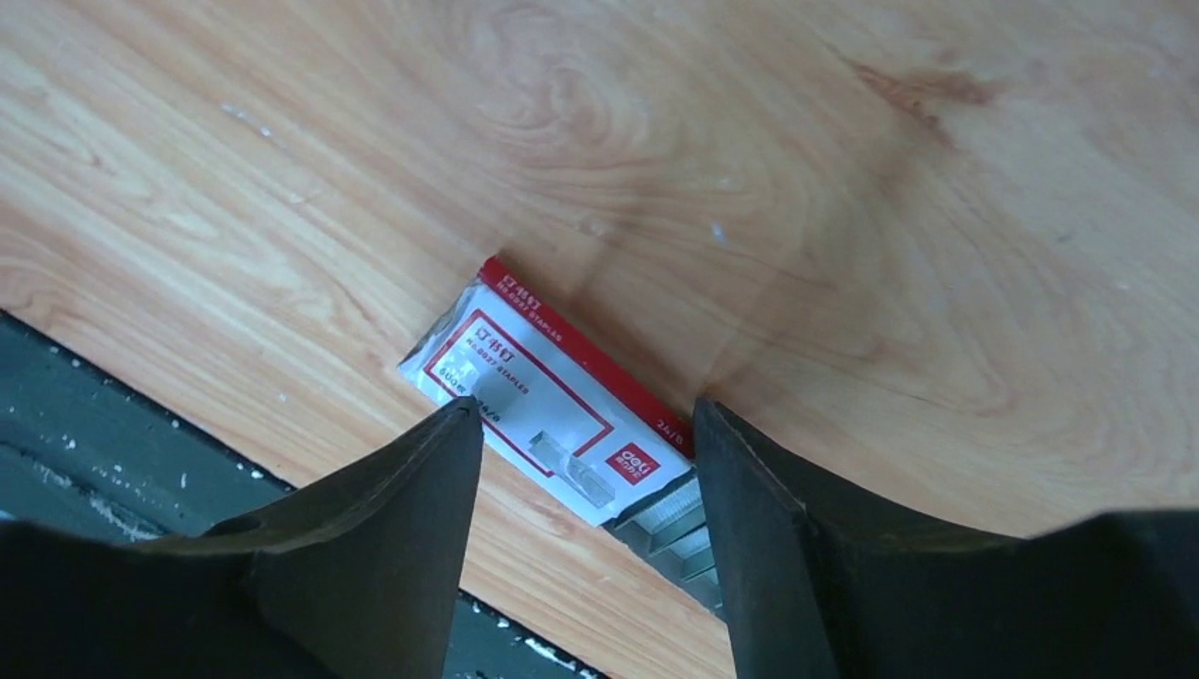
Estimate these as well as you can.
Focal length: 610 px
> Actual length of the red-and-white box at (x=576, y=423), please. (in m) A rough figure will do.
~0.07 m.
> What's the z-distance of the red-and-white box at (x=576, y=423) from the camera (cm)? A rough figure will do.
~15 cm.
